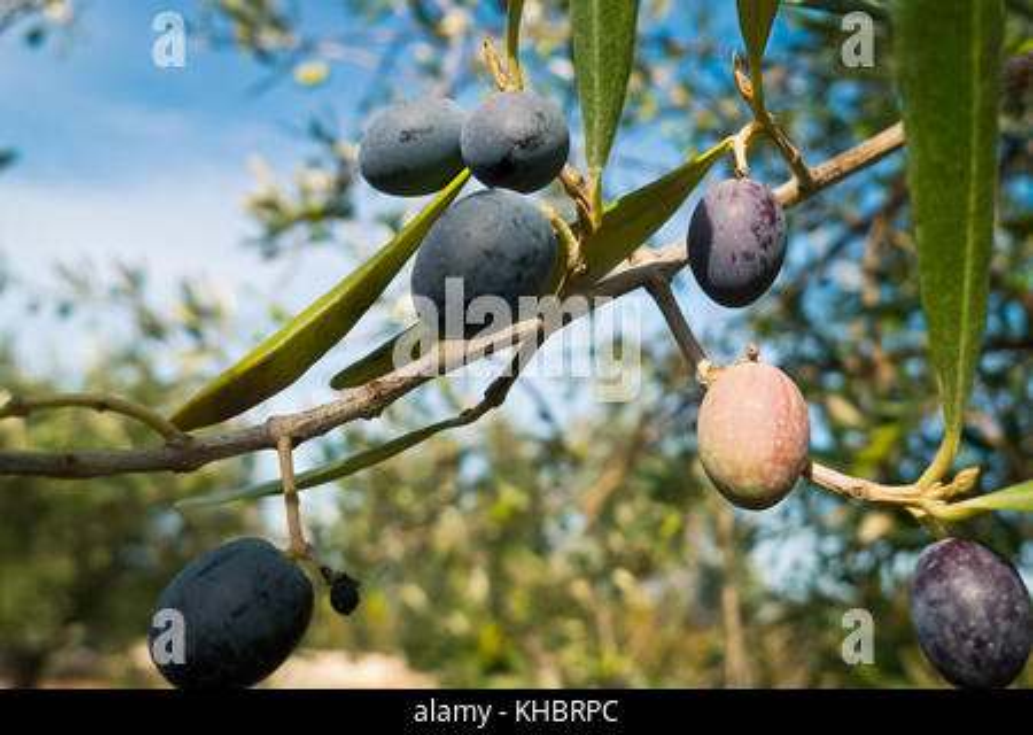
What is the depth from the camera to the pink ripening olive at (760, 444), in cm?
15.5
